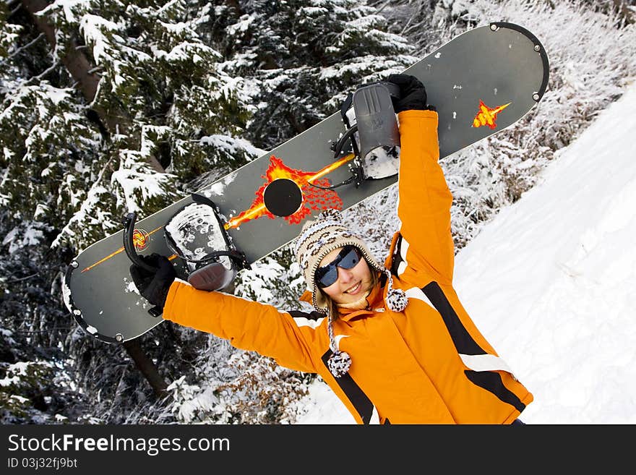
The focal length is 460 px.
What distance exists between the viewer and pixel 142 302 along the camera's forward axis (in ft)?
10.7

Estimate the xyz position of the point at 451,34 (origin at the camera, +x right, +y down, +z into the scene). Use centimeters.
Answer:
(270, -412, 925)

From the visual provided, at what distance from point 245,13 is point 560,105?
17.7 feet

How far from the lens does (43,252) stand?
638cm

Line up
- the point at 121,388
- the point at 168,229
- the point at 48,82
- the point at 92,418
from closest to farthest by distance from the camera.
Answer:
the point at 168,229, the point at 48,82, the point at 92,418, the point at 121,388

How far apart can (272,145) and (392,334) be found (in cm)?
658

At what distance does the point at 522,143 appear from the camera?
7223 mm

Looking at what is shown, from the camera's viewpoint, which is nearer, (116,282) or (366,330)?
(366,330)

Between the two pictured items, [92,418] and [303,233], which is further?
[92,418]

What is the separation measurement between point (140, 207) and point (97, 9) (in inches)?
76.1

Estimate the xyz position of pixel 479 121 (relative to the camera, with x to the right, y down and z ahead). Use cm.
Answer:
(110, -79, 311)

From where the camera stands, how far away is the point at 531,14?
8594 mm

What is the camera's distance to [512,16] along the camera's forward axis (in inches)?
348

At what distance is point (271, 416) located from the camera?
5.68 metres

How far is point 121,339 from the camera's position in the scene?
3.24m

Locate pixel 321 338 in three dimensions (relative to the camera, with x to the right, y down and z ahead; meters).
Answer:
(0.01, 0.45, 2.02)

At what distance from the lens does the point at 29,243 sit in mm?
6090

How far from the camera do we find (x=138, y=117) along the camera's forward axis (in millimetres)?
5012

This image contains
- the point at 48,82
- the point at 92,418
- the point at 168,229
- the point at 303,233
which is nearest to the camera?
the point at 303,233

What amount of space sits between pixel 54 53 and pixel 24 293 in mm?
3664

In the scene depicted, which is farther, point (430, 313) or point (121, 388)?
point (121, 388)

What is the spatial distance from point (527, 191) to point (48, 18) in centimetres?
631

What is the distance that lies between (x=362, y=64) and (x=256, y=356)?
15.2 ft
